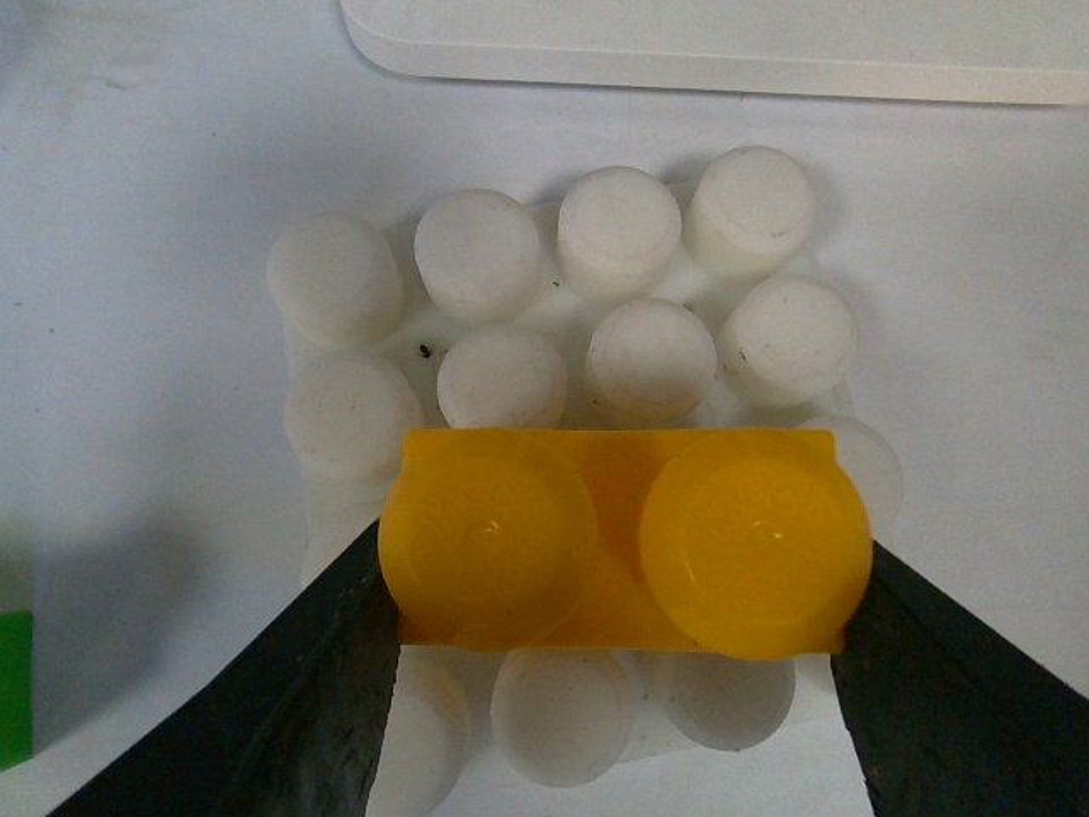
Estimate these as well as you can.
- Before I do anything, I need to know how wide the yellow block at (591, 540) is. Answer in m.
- 0.029 metres.
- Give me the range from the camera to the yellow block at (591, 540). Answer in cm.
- 8.2 centimetres.
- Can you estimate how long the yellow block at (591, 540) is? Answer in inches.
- 2.3 inches.
